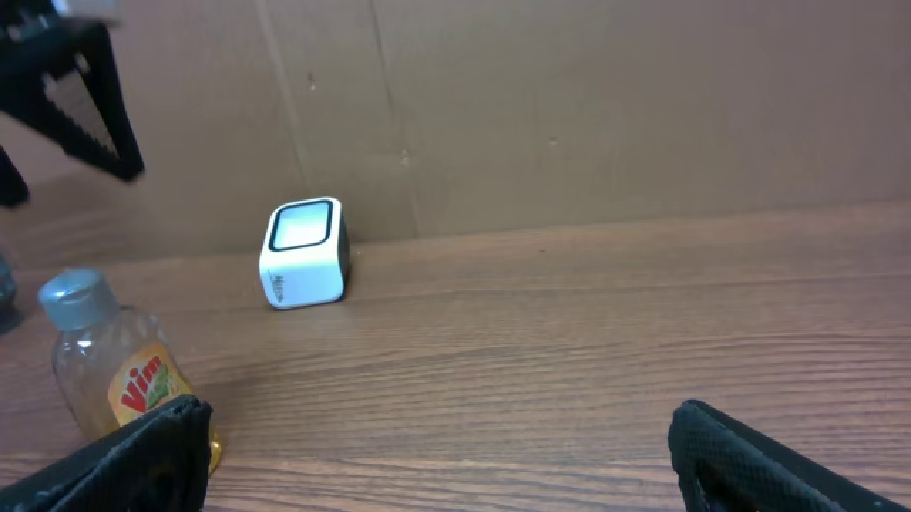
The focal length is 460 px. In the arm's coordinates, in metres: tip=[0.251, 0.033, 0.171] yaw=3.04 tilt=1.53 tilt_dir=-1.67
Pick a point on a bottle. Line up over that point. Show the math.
Bottle: at (118, 376)
Where the gripper would land: below the picture
Gap right in the picture ≈ -0.210 m
Gap up in the picture ≈ 0.137 m
Picture right, in the arm's axes = (cos(yaw), sin(yaw)) = (cos(3.04), sin(3.04)) = (-0.995, 0.101)
Picture up, in the arm's axes = (-sin(yaw), cos(yaw)) = (-0.101, -0.995)
Move = gap right · picture right + gap up · picture up = -0.210 · (-0.995, 0.101) + 0.137 · (-0.101, -0.995) = (0.195, -0.158) m
Goal = tip + move = (0.251, 0.033) + (0.195, -0.158) = (0.446, -0.125) m
Length of the move = √(0.195² + (-0.158)²) = 0.251 m
Lined up to begin with (within 0.02 m)? 0.251 ≥ 0.02, so no
